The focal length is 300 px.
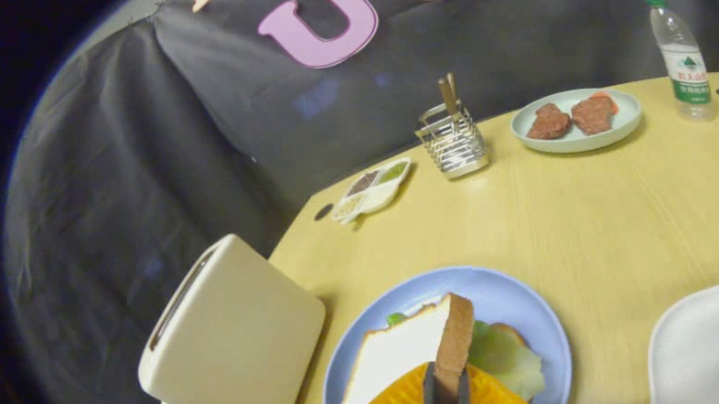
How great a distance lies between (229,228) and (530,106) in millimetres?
869

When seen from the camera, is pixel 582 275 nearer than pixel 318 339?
Yes

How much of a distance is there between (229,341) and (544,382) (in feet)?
0.908

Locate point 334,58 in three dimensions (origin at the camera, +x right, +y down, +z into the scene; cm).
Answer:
(-9.7, -43.0, 70.9)

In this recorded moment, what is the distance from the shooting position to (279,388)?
259mm

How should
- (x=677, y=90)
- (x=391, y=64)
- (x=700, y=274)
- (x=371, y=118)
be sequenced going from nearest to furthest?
(x=700, y=274)
(x=677, y=90)
(x=391, y=64)
(x=371, y=118)

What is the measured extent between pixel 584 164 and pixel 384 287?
0.310 meters

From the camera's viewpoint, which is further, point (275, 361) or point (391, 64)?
point (391, 64)

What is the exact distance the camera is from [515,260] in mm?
253

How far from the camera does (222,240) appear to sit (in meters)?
0.316

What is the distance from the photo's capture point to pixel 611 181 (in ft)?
0.805

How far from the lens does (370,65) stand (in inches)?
27.31

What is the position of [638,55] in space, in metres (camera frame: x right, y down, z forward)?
(0.580, -0.462, 0.392)

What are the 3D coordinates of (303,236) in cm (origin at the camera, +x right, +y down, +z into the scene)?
(-13.4, 8.6, 69.5)

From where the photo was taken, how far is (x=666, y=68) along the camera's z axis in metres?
0.352

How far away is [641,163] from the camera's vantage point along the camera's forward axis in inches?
9.16

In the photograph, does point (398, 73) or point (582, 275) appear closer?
point (582, 275)

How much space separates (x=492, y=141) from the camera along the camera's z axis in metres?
0.509

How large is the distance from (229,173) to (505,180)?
32.97 inches

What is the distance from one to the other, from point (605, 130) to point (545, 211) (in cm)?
18.7

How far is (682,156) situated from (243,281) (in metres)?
0.525

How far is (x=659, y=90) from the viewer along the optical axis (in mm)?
326

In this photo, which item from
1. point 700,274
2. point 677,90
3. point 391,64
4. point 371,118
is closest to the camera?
point 700,274
